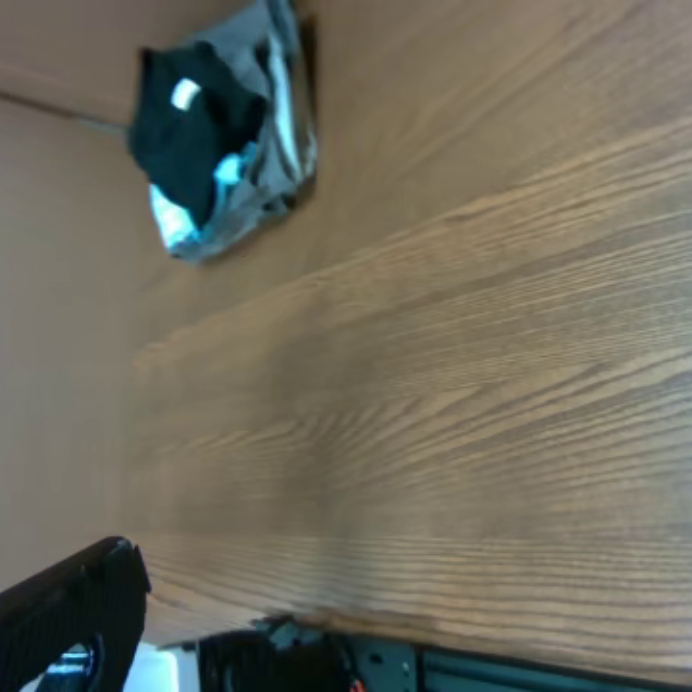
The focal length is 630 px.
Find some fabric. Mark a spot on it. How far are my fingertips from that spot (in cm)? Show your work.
Where the fingertips would meet: pixel (433, 572), depth ~ 9.5 cm
Fabric: pixel (198, 118), depth ~ 68.0 cm
Ahead = object depth - fingertip depth = 68.0 - 9.5 = 58.5 cm
Right of the fingertips ~ -25.8 cm
Down from the fingertips ~ -28.2 cm
Distance = sqrt(ahead**2 + right**2 + down**2) = sqrt(58.5**2 + (-25.8)**2 + (-28.2)**2) = 69.9 cm
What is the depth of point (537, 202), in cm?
50.3
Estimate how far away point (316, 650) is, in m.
0.513
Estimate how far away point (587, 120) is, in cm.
48.1
